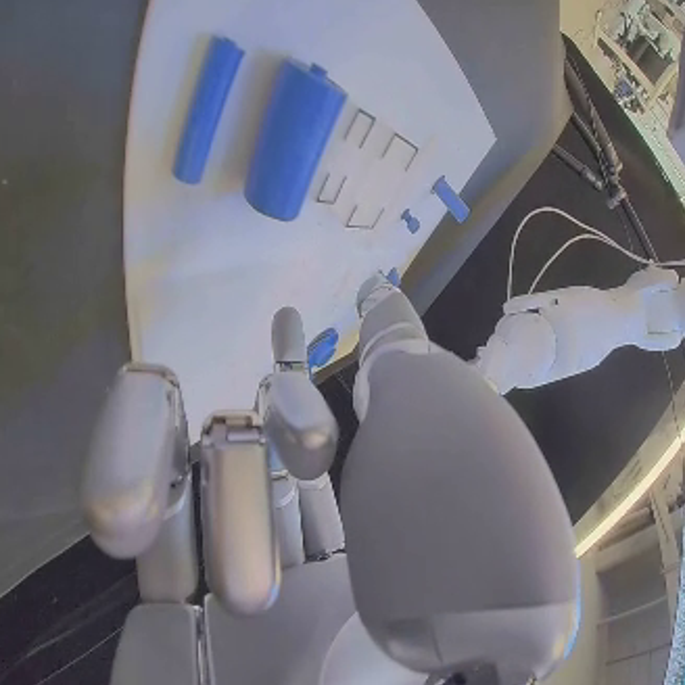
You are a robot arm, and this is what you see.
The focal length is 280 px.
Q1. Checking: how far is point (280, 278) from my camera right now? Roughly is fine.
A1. ~23 cm.

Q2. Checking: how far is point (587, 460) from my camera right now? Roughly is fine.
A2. ~75 cm.

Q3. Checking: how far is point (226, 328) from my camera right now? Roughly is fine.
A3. ~22 cm.

